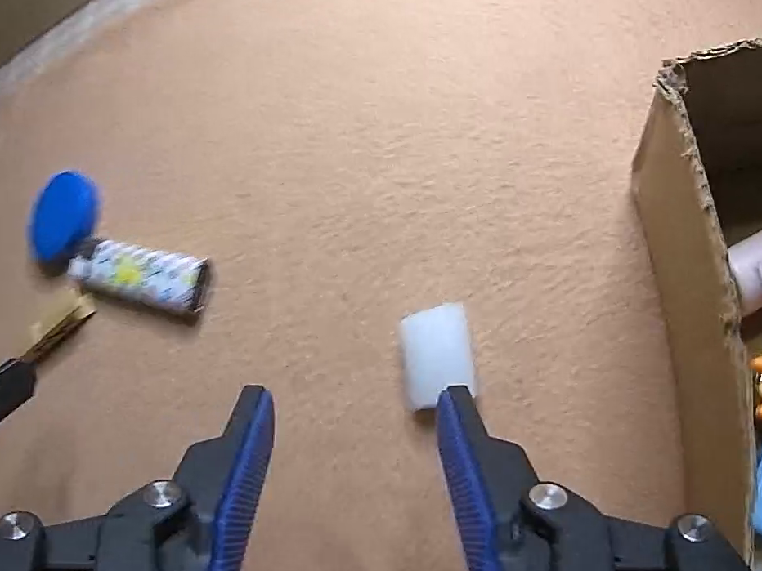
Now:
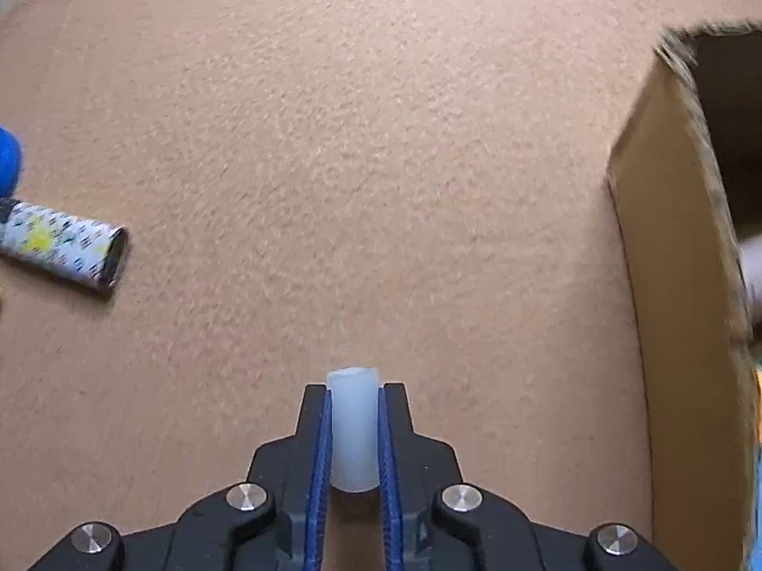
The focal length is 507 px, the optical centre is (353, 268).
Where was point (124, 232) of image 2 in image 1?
[208, 263]
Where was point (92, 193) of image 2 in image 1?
[174, 228]
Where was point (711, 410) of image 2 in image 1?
[718, 386]
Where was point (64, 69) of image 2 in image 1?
[130, 114]
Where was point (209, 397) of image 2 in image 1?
[295, 403]
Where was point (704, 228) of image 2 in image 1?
[701, 236]
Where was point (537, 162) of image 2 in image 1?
[569, 178]
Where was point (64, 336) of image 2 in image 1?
[157, 357]
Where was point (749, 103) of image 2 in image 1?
[749, 111]
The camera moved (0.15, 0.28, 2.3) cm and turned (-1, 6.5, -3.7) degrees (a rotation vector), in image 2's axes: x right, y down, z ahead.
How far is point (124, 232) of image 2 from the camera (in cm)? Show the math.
Same point in image 1: (208, 263)
Lens distortion: too large to triangulate
Estimated depth ~ 16.5 cm
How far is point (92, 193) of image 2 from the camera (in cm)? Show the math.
Same point in image 1: (174, 228)
Lens distortion: too large to triangulate
Estimated depth ~ 18.1 cm
